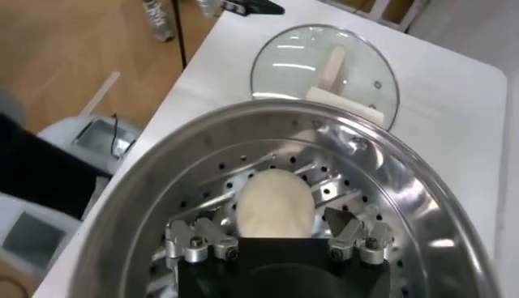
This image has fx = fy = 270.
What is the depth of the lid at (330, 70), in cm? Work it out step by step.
True span ≈ 26.8 cm
Edges: (258, 54), (397, 86)
Span in the image = √((397 - 258)² + (86 - 54)²) = 143 px
Distance = focal length × true span / span in the image = 270 × 26.8 / 143 = 50.6 cm
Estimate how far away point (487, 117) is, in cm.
49.8
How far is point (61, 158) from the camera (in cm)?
75.4
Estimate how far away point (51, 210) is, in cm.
85.9
